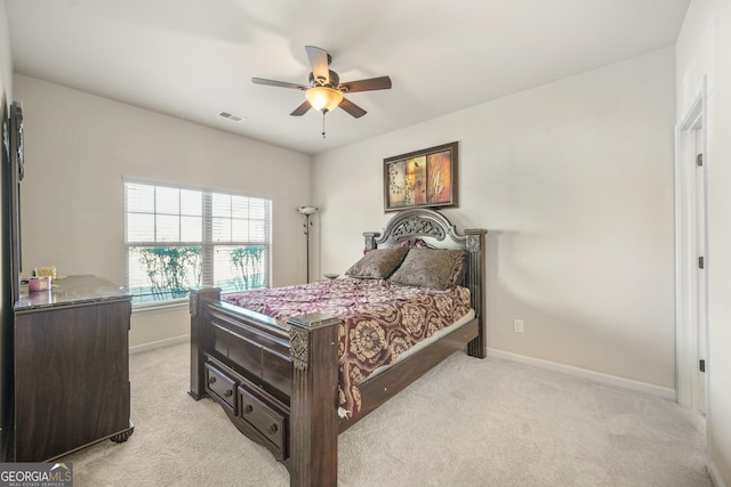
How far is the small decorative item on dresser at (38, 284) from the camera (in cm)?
195.9
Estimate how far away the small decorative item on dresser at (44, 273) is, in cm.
223.3
